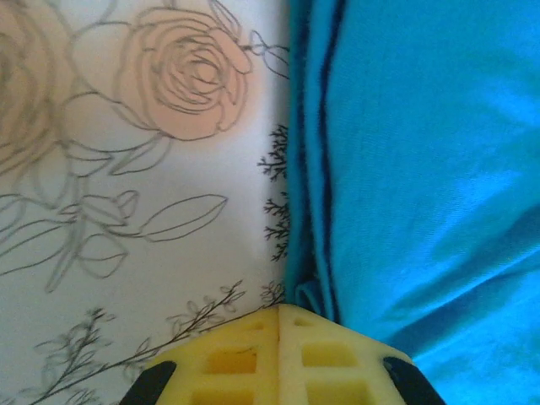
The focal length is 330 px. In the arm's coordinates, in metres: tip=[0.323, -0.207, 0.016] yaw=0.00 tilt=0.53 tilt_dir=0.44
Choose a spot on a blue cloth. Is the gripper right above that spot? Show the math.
Blue cloth: at (413, 173)
Where the gripper would land: (279, 323)
Offset right in the image ≈ 0.042 m
Offset up in the image ≈ 0.040 m
Image right, in the arm's axes = (cos(yaw), sin(yaw)) = (cos(0.00), sin(0.00)) = (1.000, 0.000)
Image up, in the arm's axes = (-sin(yaw), cos(yaw)) = (0.000, 1.000)
Move = offset right * image right + offset up * image up = 0.042 * (1.000, 0.000) + 0.040 * (0.000, 1.000) = (0.042, 0.040) m
New position = tip + move = (0.323, -0.207) + (0.042, 0.040) = (0.365, -0.167) m
Length of the move = sqrt(0.042^2 + 0.040^2) = 0.058 m
Lined up (within 0.02 m)? 0.058 >= 0.02, so no
